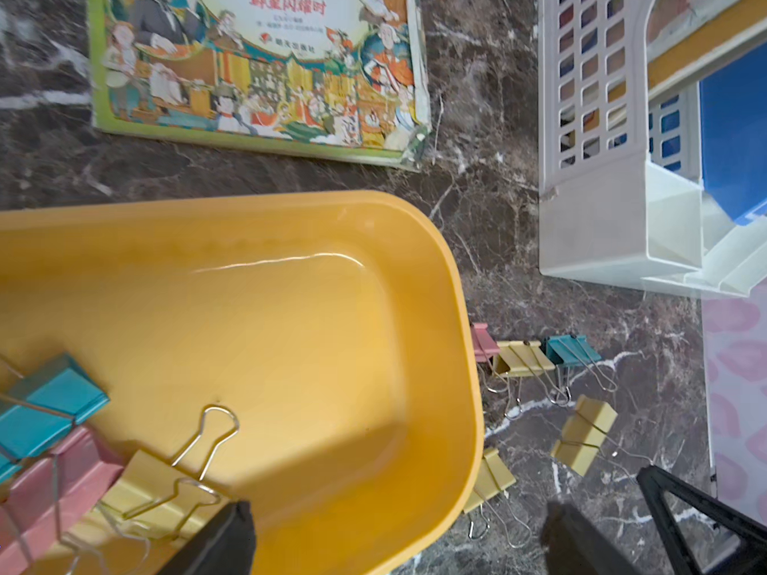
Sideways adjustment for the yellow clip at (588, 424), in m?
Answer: 0.133m right.
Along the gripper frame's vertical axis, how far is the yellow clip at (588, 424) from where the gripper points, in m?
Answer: 0.102m down.
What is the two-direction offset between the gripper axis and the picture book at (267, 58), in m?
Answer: 0.073m left; 0.107m up.
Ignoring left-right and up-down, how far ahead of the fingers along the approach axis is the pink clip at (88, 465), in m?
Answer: Roughly 0.050m.
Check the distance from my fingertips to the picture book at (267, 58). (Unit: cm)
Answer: Roughly 23.2cm.
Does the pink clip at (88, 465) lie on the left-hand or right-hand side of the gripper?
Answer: Left.
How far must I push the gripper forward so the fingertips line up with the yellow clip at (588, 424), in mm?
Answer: Roughly 141mm.
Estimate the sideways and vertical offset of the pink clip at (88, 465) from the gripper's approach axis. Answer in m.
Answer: 0.126m left; 0.037m down.
